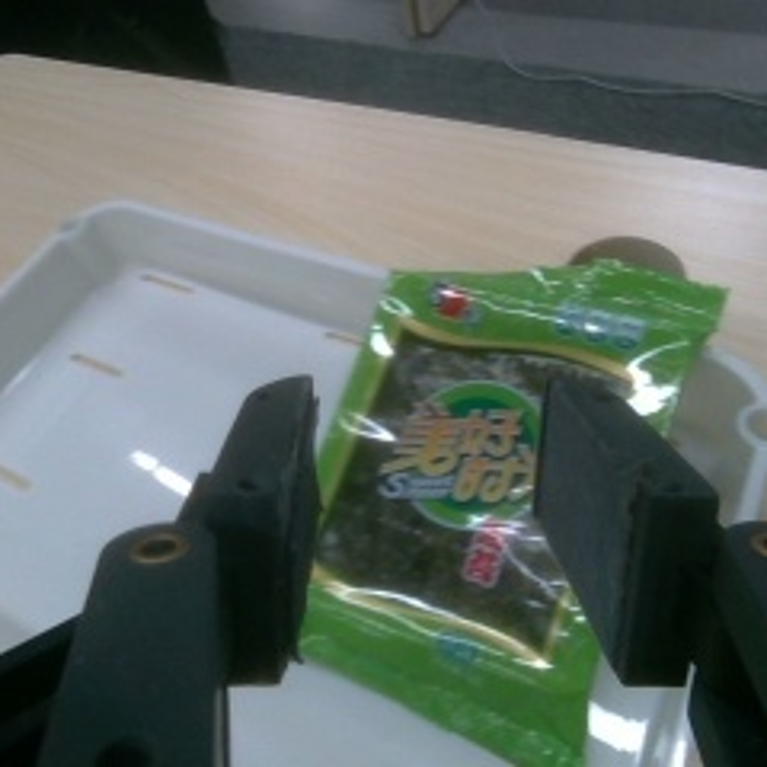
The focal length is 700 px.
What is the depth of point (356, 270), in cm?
28.2
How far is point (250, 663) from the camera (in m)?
0.073
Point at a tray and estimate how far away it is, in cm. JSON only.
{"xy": [4, 480], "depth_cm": 30.1}
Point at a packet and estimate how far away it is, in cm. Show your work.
Location: (487, 493)
Edges: (419, 712), (555, 269)
Span in the image = sqrt((555 - 419)^2 + (712 - 269)^2) = 463 px
True span: about 15.4 cm
Depth = focal length * true span / span in the image = 700 * 15.4 / 463 = 23.3 cm
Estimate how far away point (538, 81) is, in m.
1.525
